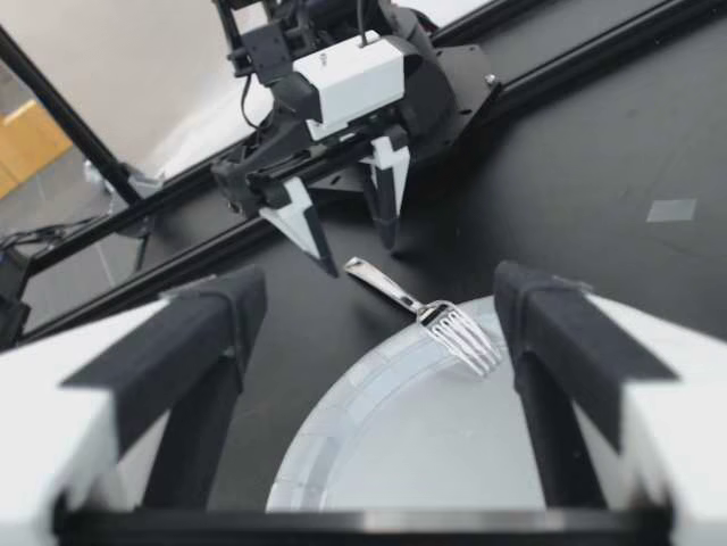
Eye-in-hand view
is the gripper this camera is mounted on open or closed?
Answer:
It's open.
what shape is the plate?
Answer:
The plate looks round, though only part of it is in view.
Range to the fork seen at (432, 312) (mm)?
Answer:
477
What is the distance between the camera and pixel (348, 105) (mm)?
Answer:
426
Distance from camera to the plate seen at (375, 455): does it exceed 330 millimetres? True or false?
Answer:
True.
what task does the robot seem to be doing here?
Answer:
It seems to be handling the fork at the plate, either picking it up or placing it.
